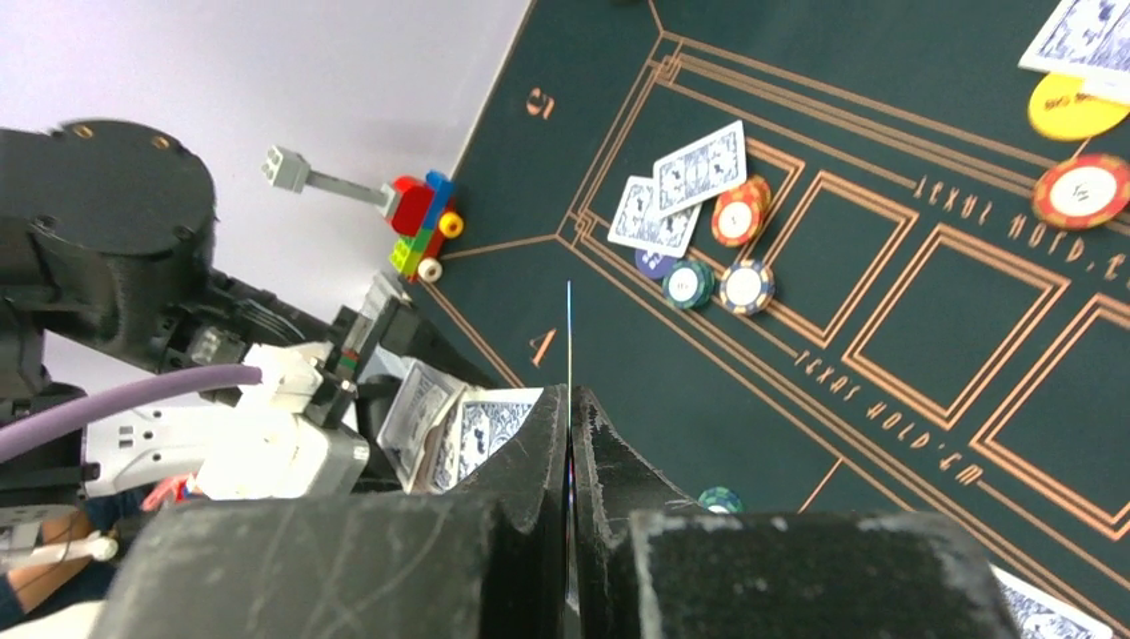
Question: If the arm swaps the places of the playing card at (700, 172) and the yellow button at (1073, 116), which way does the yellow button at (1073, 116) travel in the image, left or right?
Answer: left

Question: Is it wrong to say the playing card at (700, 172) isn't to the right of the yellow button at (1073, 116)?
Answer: no

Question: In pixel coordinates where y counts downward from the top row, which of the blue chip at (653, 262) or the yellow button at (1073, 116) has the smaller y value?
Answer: the yellow button

